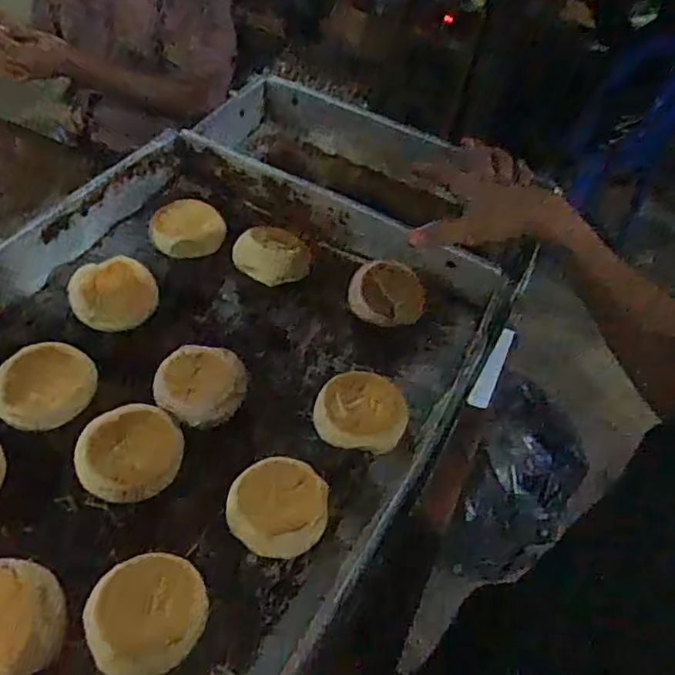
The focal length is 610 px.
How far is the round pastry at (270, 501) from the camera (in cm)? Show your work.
Edge pixels: (224, 511), (328, 511)
Actual size: about 7.8 cm
Size in pixels = 328 - 224 = 104 px
Depth = focal length * actual size / size in pixels = 610 * 7.8 / 104 = 45.8 cm
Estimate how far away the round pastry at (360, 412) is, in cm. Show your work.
Edge pixels: (312, 412), (409, 412)
Actual size: about 8.2 cm
Size in pixels = 409 - 312 = 97 px
Depth = focal length * actual size / size in pixels = 610 * 8.2 / 97 = 51.6 cm
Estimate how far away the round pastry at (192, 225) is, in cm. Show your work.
Edge pixels: (148, 229), (227, 229)
Actual size: about 8.2 cm
Size in pixels = 227 - 148 = 79 px
Depth = focal length * actual size / size in pixels = 610 * 8.2 / 79 = 63.3 cm
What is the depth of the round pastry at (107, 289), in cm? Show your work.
Edge pixels: (67, 293), (159, 293)
Actual size: about 8.6 cm
Size in pixels = 159 - 67 = 92 px
Depth = focal length * actual size / size in pixels = 610 * 8.6 / 92 = 57.0 cm
